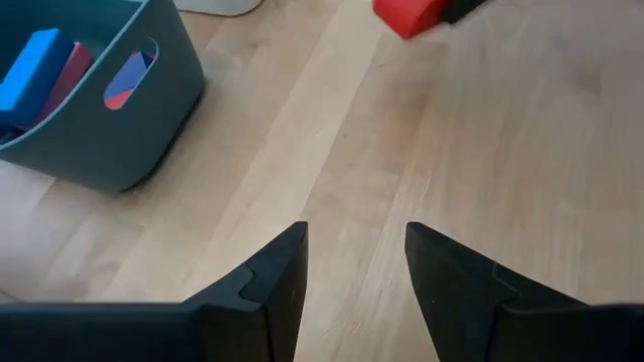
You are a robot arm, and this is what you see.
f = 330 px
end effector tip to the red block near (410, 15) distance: 0.105 meters
